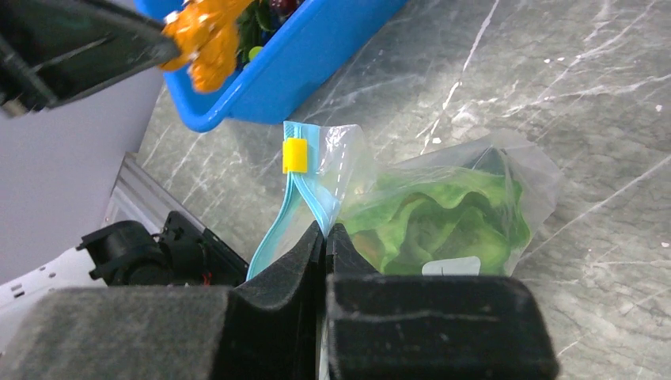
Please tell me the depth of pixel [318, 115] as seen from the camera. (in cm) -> 43.8
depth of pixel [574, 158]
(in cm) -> 29.7
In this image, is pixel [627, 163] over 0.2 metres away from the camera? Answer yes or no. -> Yes.
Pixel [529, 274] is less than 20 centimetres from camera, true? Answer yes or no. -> No.
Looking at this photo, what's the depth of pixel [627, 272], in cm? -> 27.2
